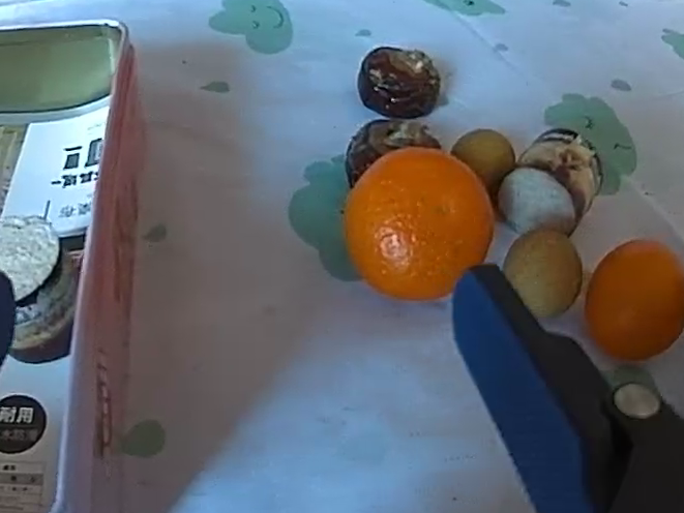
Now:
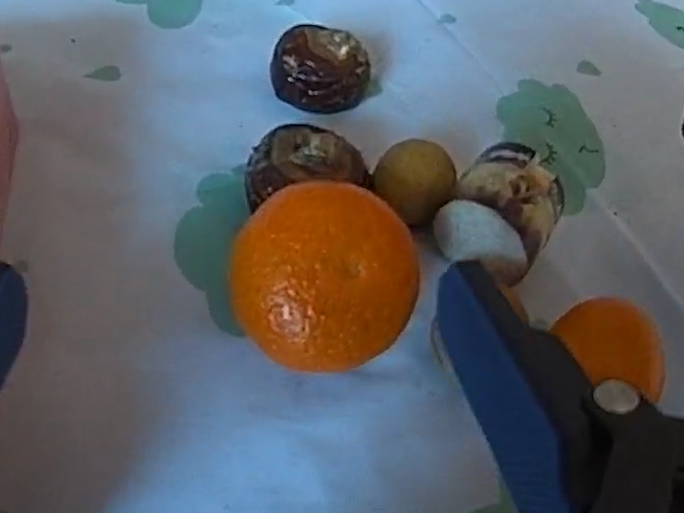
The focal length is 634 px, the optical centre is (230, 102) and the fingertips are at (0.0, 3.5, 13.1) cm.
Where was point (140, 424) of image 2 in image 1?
[270, 348]
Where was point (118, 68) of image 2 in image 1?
[227, 83]
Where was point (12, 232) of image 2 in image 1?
[148, 206]
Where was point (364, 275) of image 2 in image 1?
[454, 213]
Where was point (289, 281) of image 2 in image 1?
[397, 215]
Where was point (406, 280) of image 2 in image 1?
[484, 222]
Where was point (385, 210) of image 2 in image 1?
[466, 168]
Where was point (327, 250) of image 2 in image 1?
[425, 192]
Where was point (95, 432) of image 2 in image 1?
[232, 356]
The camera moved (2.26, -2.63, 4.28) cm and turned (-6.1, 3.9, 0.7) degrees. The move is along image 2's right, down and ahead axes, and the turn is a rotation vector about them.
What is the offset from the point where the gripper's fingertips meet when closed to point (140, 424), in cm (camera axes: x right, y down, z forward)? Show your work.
Match in image 1: (270, 348)
Lens distortion: too large to triangulate
Estimated depth ≈ 13.9 cm
Right of the camera ≈ -2.2 cm
Down from the camera ≈ 7.8 cm
From the fingertips = (right, down, depth) − fingertips = (-2.2, 7.8, 13.9) − (0.0, 3.5, 13.1) = (-2.2, 4.3, 0.8) cm
Between the fingers? no
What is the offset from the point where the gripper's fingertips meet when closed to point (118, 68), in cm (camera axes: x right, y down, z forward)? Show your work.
Match in image 1: (227, 83)
Lens distortion: small
With the camera's turn undone = (227, 83) rotated by (6.1, -3.9, -0.7) degrees = (183, 15)
Disparity in x = 183 − 118 = 65 px
Pixels from centre = 183 − 230 = -47 px
Depth = (focal length × move right − pixels from centre × move ahead) / disparity = (634 × 2.26 − (-47) × 4.28) / 65 = (1432.84 − (-201.16)) / 65 = 1634 / 65 = 25.1 cm
Right of the camera = (x − centre x) × depth / focal length = (118 − 230) × 25.1 / 634 = -4.4 cm
Down from the camera = (y − centre y) × depth / focal length = (68 − 102) × 25.1 / 634 = -1.3 cm
From the fingertips = (right, down, depth) − fingertips = (-4.4, -1.3, 25.1) − (0.0, 3.5, 13.1) = (-4.4, -4.8, 12.0) cm
Between the fingers? no
